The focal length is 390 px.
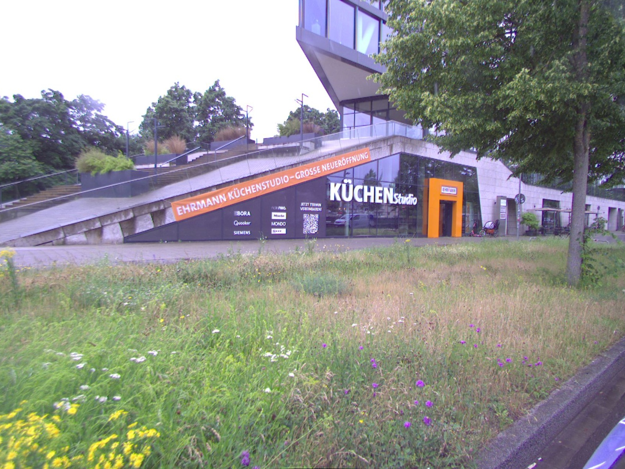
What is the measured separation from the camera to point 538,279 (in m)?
7.73

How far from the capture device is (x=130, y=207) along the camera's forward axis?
609 inches

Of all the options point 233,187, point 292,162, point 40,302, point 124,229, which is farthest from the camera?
point 292,162

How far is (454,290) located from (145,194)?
51.1 ft

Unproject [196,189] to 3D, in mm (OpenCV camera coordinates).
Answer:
(-5052, -1882, 16954)

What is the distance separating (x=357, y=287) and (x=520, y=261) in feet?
22.1

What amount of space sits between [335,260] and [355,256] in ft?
3.49

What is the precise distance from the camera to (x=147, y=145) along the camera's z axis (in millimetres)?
26012

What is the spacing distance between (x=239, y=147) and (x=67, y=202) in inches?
603

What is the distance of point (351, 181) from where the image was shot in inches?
869

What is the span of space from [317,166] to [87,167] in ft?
37.5

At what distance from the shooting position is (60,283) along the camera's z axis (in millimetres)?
5779

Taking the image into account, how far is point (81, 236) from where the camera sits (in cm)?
1452

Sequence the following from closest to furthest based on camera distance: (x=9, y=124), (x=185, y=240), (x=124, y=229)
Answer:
(x=124, y=229) < (x=185, y=240) < (x=9, y=124)

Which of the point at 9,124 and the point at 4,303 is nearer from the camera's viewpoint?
the point at 4,303

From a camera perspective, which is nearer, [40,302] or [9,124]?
[40,302]

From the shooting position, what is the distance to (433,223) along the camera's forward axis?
1051 inches

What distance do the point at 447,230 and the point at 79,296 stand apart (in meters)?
27.8

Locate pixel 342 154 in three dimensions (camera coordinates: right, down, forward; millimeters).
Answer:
(1694, -4307, 21746)

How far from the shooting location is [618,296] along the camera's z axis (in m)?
6.55

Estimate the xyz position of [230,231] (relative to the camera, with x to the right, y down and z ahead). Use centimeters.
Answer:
(-378, -14, 1802)

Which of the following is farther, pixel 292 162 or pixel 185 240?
pixel 292 162

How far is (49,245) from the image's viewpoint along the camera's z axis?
1397 centimetres
